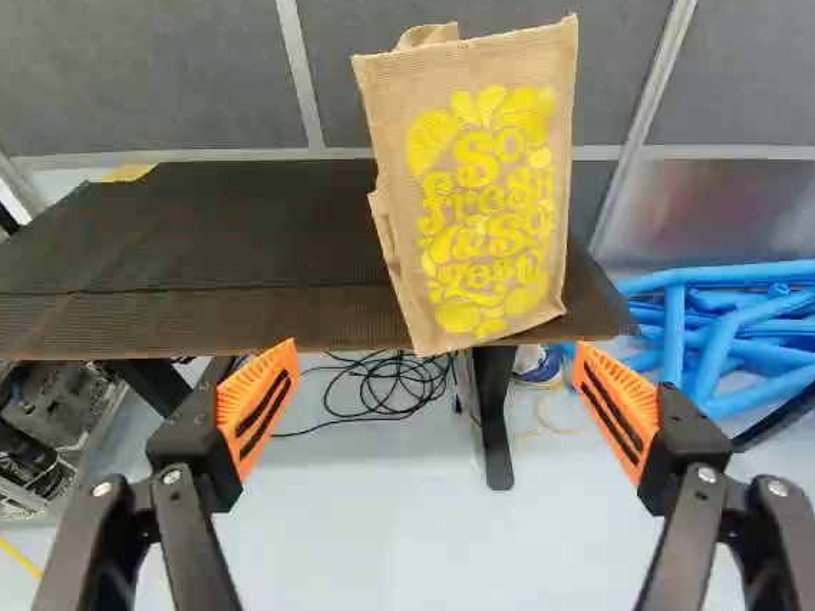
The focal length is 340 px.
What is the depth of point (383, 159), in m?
0.315
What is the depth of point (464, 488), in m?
0.894
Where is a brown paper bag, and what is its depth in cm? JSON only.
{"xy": [488, 190], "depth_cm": 34.9}
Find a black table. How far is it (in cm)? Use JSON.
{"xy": [151, 267], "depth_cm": 56.6}
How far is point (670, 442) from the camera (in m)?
0.111
